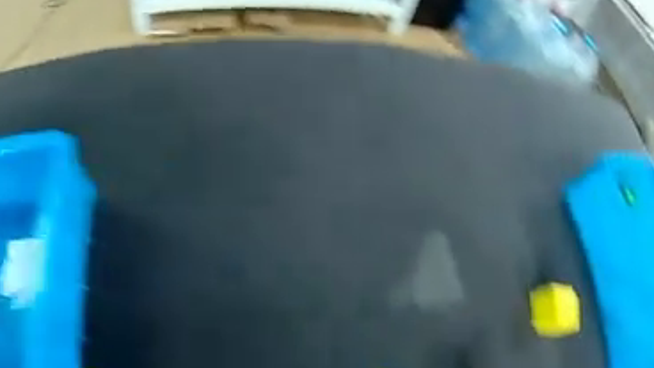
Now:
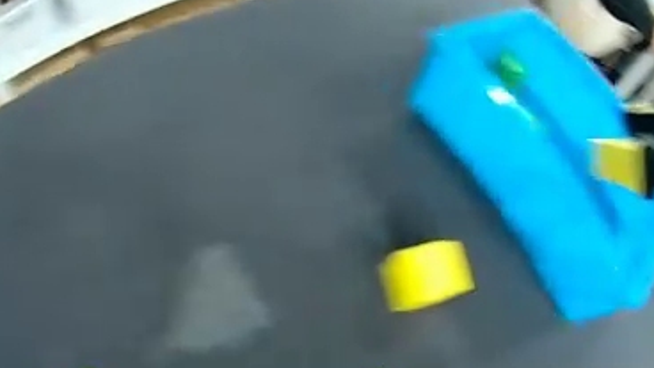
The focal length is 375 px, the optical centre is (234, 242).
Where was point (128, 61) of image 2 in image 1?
[385, 62]
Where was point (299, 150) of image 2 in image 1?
[497, 192]
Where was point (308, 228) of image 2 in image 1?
[494, 248]
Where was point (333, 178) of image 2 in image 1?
[513, 222]
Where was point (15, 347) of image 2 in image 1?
[253, 248]
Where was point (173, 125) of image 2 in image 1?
[420, 132]
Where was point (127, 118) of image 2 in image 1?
[385, 107]
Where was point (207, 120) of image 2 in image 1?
[443, 140]
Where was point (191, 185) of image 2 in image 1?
[429, 183]
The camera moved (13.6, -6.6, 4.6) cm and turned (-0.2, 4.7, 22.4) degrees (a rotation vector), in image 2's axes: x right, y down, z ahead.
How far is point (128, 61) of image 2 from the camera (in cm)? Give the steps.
In image 1: (385, 62)
Lens distortion: too large to triangulate
Depth by eye ≈ 28.8 cm
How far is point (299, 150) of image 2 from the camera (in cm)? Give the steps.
In image 1: (497, 192)
Lens distortion: too large to triangulate
Depth by eye ≈ 24.9 cm
